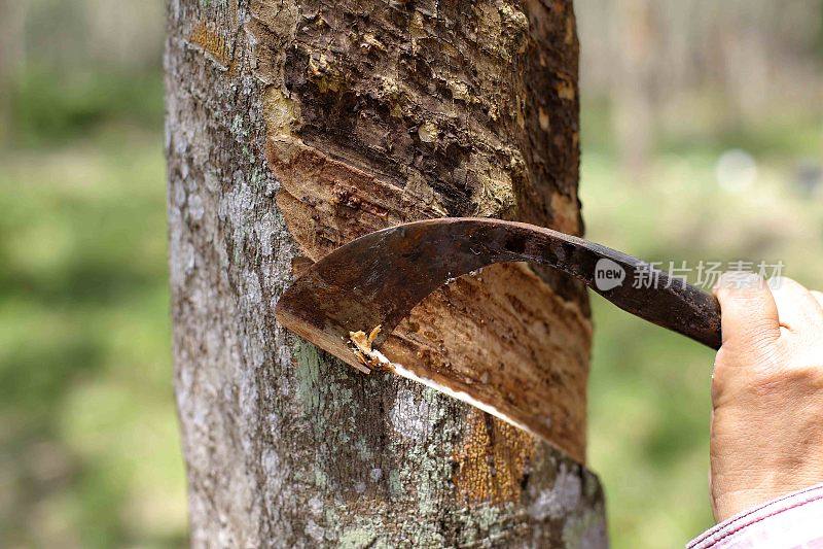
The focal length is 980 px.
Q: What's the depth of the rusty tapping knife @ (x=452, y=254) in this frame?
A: 37cm.
